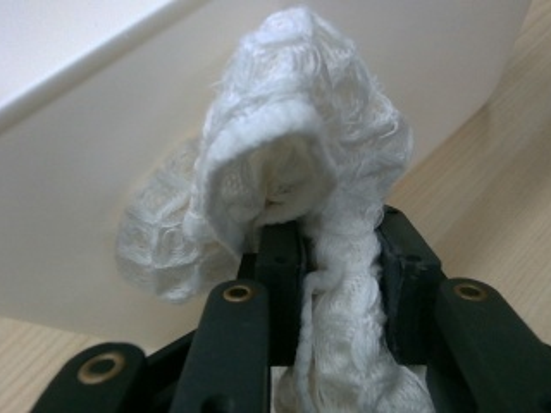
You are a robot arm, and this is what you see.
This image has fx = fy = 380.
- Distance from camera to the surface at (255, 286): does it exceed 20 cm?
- no
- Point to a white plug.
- not in this picture
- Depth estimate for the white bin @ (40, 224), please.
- approx. 8.4 cm
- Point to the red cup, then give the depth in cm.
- not in view
